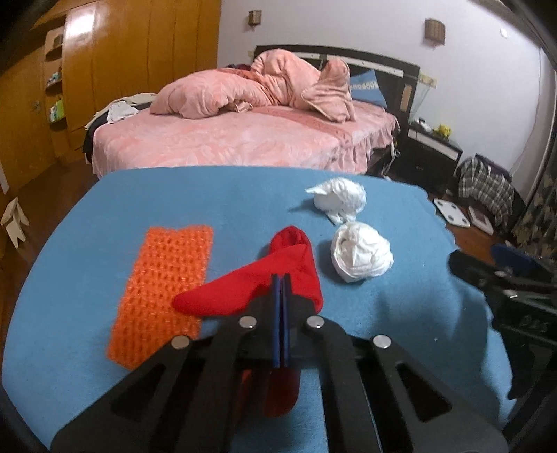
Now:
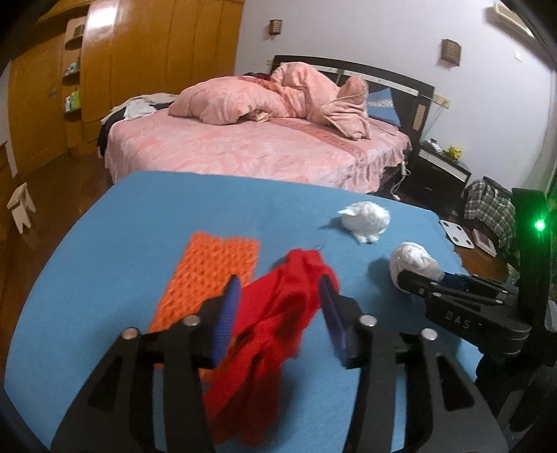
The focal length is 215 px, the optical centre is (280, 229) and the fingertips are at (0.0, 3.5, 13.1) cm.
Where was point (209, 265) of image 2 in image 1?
[164, 257]
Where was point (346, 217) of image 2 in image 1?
[318, 197]
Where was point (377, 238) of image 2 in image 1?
[354, 217]
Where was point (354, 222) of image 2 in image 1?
[327, 202]
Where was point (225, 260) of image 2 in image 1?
[179, 250]
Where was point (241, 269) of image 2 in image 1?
[195, 256]
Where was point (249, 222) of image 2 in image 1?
[212, 210]
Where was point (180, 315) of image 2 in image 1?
[141, 311]
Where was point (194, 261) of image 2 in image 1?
[150, 255]
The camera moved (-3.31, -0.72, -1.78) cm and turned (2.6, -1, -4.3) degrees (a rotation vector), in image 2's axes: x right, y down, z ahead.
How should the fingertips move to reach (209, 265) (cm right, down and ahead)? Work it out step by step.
Same point in image 1: (164, 257)
Lens distortion: too large to triangulate
Depth by eye: about 17.4 cm
Right of the camera: about -6.0 cm
Down from the camera: about 3.1 cm
From the fingertips = (right, down, depth) - fingertips = (-6.0, 3.1, 17.4) - (0.0, 3.5, 13.1) = (-6.0, -0.4, 4.3) cm
Would closing now pinch that exact spot? no
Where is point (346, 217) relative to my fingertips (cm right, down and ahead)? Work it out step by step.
Same point in image 1: (318, 197)
Lens distortion: too large to triangulate
Depth by eye: about 25.0 cm
Right of the camera: about 8.0 cm
Down from the camera: about -1.4 cm
From the fingertips = (right, down, depth) - fingertips = (8.0, -1.4, 25.0) - (0.0, 3.5, 13.1) = (8.0, -4.9, 11.9) cm
Would closing now pinch that exact spot? no
